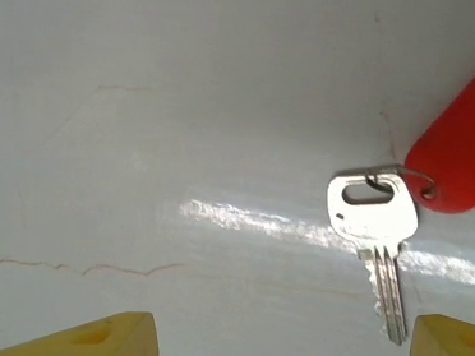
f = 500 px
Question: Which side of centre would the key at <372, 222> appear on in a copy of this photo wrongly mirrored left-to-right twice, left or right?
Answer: Right.

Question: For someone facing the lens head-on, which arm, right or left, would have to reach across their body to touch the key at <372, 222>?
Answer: Right.

